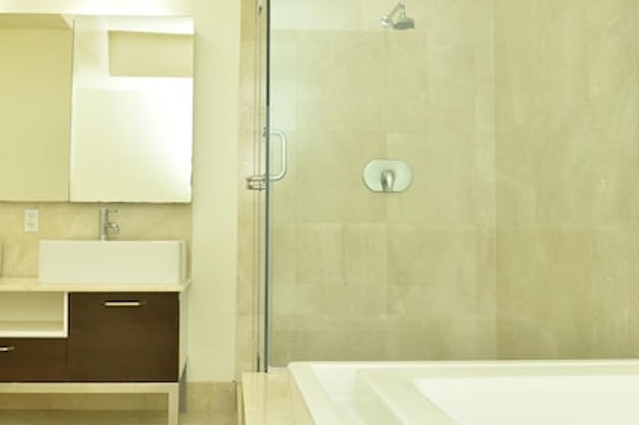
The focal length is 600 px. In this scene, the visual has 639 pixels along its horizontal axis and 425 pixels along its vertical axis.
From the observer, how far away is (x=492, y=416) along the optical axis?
4.33ft

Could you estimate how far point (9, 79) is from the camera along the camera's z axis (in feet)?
9.21

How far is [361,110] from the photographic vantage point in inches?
83.8

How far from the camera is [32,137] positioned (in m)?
2.82

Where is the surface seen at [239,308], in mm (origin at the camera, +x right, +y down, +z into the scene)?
(-400, 475, 2972)

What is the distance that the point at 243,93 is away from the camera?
3.00 metres

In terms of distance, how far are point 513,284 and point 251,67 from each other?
1.62 meters

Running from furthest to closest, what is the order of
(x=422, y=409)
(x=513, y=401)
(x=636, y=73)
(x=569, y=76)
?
(x=569, y=76)
(x=636, y=73)
(x=513, y=401)
(x=422, y=409)

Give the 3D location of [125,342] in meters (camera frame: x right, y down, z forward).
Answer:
(-0.78, 0.52, 2.37)

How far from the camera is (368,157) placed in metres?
2.12

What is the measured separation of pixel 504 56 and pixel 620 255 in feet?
2.76

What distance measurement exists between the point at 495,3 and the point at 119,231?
1944mm

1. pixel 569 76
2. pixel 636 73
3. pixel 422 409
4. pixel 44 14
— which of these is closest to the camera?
pixel 422 409

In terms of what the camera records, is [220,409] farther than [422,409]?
Yes

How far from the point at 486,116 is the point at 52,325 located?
79.5 inches

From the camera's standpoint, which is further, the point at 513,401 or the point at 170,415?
the point at 170,415

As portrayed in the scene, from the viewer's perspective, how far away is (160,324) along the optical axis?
239 centimetres

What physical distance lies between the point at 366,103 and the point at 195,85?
1.18 metres

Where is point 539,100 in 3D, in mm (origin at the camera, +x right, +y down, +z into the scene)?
(795, -407, 2271)

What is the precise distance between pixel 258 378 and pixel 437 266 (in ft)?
2.59

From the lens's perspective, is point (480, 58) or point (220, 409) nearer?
point (480, 58)

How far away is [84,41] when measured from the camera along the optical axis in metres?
2.86

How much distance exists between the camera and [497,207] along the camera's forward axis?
2.27 m
